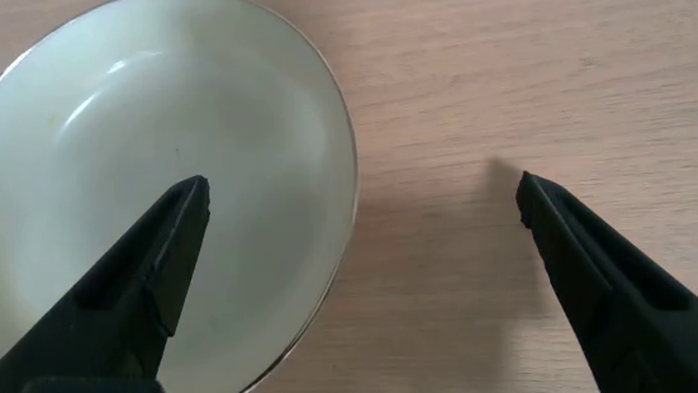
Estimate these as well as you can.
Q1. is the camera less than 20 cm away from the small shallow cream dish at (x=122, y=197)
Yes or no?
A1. Yes.

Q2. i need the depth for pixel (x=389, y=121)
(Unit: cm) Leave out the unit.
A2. 15.2

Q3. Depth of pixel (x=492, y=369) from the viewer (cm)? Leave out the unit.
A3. 12.4

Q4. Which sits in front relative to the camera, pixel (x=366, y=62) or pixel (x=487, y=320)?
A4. pixel (x=487, y=320)

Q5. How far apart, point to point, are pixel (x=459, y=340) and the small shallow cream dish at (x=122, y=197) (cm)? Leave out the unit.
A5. 13.7

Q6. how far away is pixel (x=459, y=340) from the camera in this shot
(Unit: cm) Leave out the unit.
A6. 12.8

